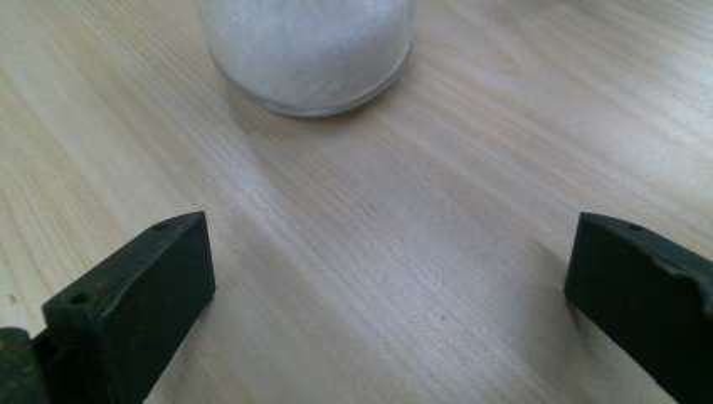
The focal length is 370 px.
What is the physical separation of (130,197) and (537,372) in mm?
186

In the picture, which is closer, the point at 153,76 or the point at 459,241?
the point at 459,241

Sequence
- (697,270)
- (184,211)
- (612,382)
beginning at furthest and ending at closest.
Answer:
(184,211), (612,382), (697,270)

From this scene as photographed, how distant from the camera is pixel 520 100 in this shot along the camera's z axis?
18.9cm

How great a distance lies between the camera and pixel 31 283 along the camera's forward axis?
0.493 ft

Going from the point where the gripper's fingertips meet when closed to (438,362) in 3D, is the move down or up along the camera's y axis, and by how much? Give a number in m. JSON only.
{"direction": "down", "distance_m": 0.054}

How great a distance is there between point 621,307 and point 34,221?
22.2 centimetres

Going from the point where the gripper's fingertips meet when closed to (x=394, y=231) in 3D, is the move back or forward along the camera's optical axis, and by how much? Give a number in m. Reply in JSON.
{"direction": "forward", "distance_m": 0.047}

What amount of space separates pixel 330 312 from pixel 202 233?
60mm

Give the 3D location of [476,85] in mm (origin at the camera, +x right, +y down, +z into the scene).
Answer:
(64, -62, 194)

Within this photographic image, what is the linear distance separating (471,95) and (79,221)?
197 millimetres

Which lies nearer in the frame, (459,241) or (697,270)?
(697,270)

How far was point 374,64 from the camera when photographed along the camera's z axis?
0.165m

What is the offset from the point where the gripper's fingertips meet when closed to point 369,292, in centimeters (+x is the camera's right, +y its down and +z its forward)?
(-0.3, 3.0, 3.6)

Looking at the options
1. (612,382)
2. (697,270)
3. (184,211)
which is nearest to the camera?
(697,270)

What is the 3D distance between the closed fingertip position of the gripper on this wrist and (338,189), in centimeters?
6.0

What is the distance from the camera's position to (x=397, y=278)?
0.151 m

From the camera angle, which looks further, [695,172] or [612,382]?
[695,172]

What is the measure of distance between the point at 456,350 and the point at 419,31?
0.171m

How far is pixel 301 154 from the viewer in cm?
17.7

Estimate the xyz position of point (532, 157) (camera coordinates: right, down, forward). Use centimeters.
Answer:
(8.5, -2.1, 17.5)

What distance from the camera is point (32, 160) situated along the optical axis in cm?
17.5

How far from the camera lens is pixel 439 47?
0.673 ft

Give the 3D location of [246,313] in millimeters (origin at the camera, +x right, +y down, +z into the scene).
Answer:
(-43, 44, 144)

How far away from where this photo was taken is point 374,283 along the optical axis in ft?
0.492

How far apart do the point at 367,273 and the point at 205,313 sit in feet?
0.216

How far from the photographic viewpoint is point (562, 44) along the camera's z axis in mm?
206
